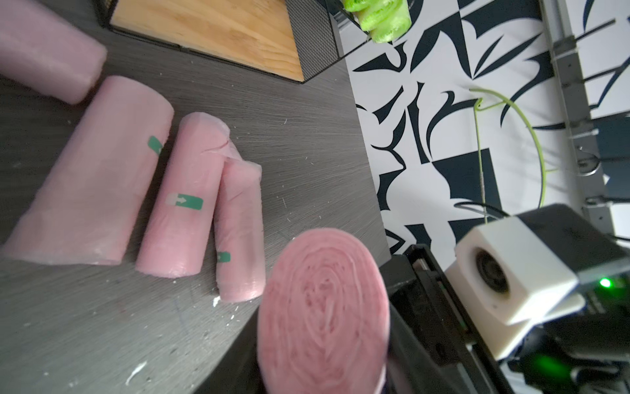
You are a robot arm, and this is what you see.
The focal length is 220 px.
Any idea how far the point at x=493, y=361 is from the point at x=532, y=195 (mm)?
585
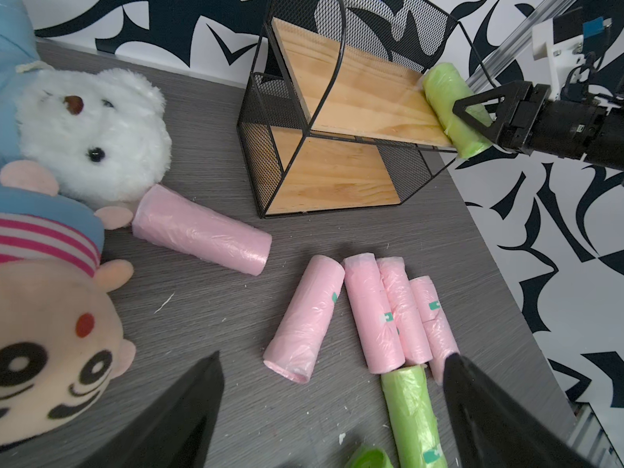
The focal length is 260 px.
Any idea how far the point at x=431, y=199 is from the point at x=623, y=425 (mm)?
575
